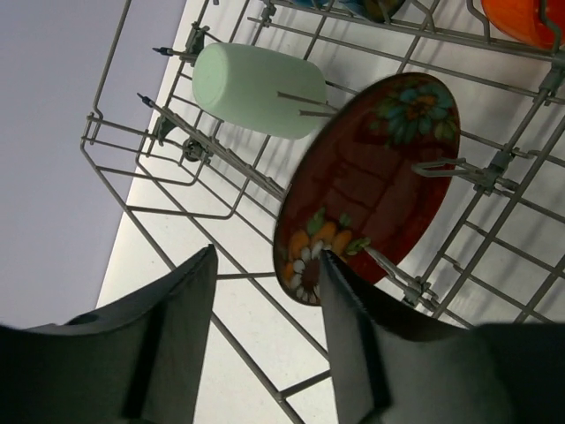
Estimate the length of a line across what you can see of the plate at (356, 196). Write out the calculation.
Physical span ≈ 16.6 cm
Opposite edges: (293, 299), (439, 80)
Span in pixels = √((439 − 293)² + (299 − 80)²) = 263 px
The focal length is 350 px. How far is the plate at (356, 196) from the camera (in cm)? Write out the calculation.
Distance from the camera = focal length × physical span / span in pixels = 350 × 16.6 / 263 = 22.1 cm
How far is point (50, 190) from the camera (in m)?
0.57
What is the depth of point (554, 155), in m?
0.24
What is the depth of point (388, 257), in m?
0.27
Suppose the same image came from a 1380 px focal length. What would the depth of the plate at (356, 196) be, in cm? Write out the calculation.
Distance from the camera = focal length × physical span / span in pixels = 1380 × 16.6 / 263 = 87.1 cm
